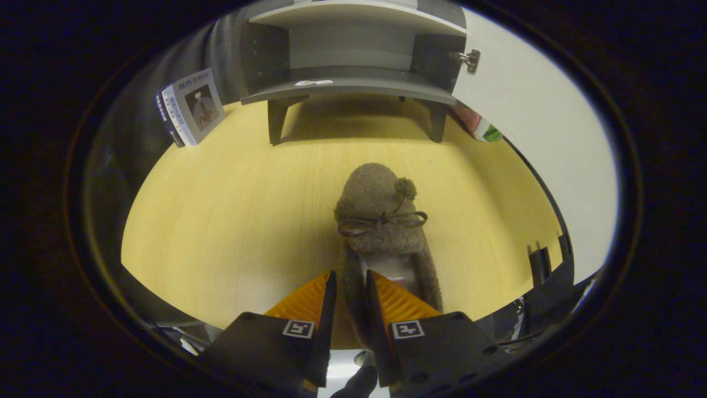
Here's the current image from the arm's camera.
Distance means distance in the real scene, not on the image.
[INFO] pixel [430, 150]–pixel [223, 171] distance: 0.380 m
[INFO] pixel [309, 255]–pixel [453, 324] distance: 0.169 m
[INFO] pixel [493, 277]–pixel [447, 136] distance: 0.329 m
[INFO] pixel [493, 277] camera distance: 0.184 m
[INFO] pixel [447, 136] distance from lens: 0.337 m
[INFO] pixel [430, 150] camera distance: 0.302 m
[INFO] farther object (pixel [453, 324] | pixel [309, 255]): pixel [309, 255]
